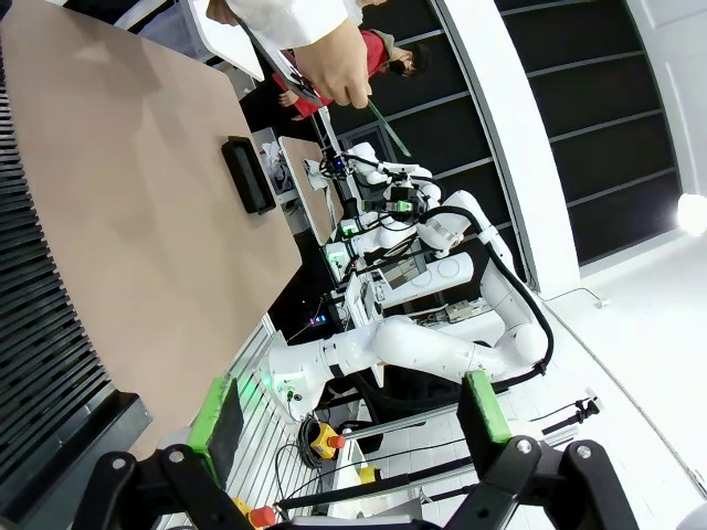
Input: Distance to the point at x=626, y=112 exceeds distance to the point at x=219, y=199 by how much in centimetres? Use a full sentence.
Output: The front-to-back separation from the point at x=219, y=199 back to the point at x=626, y=112 is 334.4 centimetres.
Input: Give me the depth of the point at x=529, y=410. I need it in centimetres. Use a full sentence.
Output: Seen from the camera, the point at x=529, y=410 lies at a depth of 311.4 centimetres.
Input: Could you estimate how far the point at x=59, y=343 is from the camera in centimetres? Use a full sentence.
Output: Judging by eye, the point at x=59, y=343 is 26.7 centimetres from the camera.
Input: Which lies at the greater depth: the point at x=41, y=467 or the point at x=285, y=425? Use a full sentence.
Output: Comparing the point at x=285, y=425 and the point at x=41, y=467, the more distant object is the point at x=285, y=425.
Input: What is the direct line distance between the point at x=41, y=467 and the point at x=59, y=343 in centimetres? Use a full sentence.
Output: The point at x=59, y=343 lies at a distance from the point at x=41, y=467 of about 10.8 centimetres.
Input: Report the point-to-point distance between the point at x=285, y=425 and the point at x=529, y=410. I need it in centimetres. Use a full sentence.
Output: As the crow flies, the point at x=285, y=425 to the point at x=529, y=410 is 285.5 centimetres.
